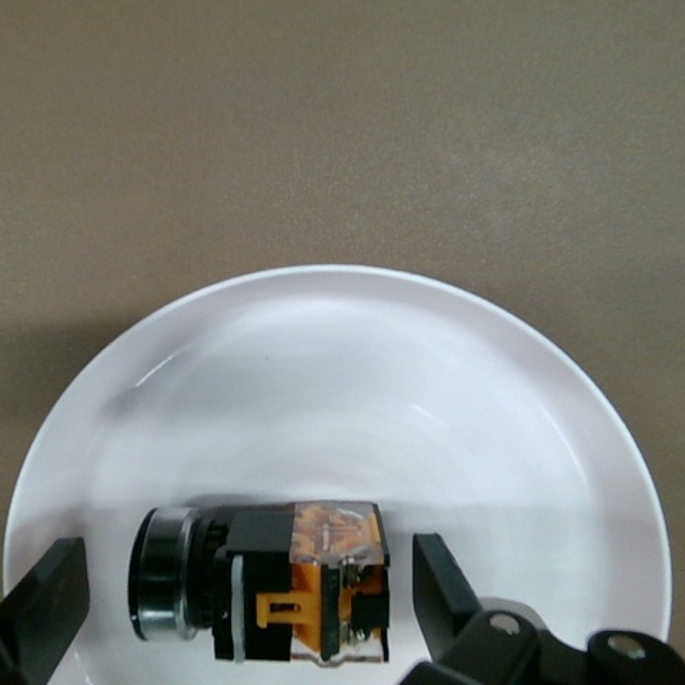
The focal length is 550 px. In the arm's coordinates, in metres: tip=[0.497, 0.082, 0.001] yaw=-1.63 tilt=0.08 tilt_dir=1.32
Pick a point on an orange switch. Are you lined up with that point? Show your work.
Orange switch: at (267, 582)
Where the gripper would land: (249, 545)
Error right in the picture ~ 0.009 m
Error up in the picture ~ 0.004 m
Picture right, in the arm's axes = (cos(yaw), sin(yaw)) = (cos(-1.63), sin(-1.63)) = (-0.059, -0.998)
Picture up, in the arm's axes = (-sin(yaw), cos(yaw)) = (0.998, -0.059)
Move = error right * picture right + error up * picture up = 0.009 * (-0.059, -0.998) + 0.004 * (0.998, -0.059) = (0.003, -0.009) m
Target = tip + move = (0.497, 0.082) + (0.003, -0.009) = (0.500, 0.073) m
Length of the move = sqrt(0.003**2 + (-0.009)**2) = 0.009 m
Lined up (within 0.02 m)? 0.009 < 0.02, so yes
